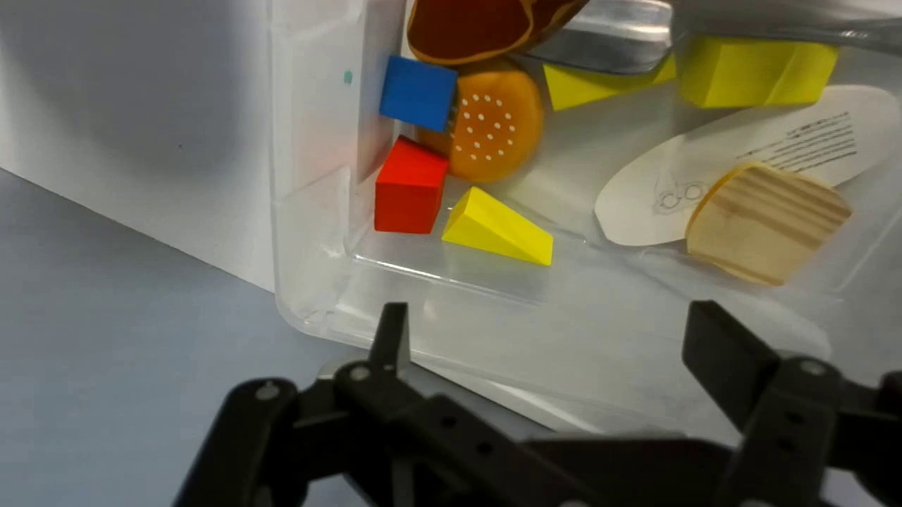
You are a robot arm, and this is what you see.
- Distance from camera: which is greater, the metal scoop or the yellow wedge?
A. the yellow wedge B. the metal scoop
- A
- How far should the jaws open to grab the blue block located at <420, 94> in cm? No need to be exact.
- 4 cm
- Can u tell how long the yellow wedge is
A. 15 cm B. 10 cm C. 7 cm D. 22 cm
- C
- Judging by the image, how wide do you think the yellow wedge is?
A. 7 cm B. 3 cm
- B
